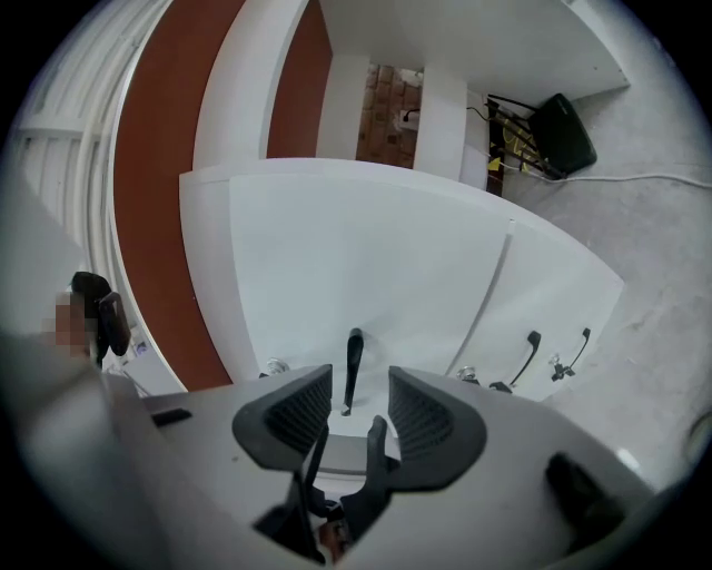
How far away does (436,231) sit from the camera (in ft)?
0.297

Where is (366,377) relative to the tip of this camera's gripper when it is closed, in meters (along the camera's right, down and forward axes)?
(0.014, 0.029, 0.030)

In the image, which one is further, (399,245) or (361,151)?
(361,151)

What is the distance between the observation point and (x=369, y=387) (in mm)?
143

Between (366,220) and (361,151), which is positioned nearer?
(366,220)

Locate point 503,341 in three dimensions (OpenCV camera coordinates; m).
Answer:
(0.142, 0.055, 0.130)

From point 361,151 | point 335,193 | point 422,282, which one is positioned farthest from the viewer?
point 361,151

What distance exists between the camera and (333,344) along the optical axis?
0.400 ft

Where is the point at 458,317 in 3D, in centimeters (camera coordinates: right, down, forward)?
(7.5, 2.5, 11.4)

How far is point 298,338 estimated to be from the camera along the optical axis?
12.2 centimetres

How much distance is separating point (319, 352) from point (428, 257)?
0.105 m

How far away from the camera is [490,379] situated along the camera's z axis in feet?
0.504

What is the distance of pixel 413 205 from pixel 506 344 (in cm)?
16.6

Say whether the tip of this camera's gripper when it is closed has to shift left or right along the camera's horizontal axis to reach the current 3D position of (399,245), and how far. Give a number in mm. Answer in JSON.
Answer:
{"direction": "right", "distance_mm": 31}

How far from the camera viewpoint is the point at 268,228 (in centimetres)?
9.0

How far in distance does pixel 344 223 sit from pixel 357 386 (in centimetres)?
13.9

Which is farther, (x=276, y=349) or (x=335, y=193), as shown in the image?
(x=276, y=349)

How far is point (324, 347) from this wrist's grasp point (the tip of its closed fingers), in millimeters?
26

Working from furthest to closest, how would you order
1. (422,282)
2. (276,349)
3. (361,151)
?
(361,151) > (276,349) > (422,282)

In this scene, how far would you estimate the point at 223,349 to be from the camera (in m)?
0.162

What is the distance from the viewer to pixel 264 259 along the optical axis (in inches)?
3.87

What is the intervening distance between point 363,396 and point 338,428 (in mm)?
96

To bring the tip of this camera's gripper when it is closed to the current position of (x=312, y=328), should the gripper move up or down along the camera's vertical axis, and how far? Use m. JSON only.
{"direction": "up", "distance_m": 0.021}

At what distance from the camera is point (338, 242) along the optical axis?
9.3cm

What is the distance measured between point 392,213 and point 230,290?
0.142 meters

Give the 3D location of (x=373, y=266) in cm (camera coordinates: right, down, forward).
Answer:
(0.9, -1.1, 9.9)
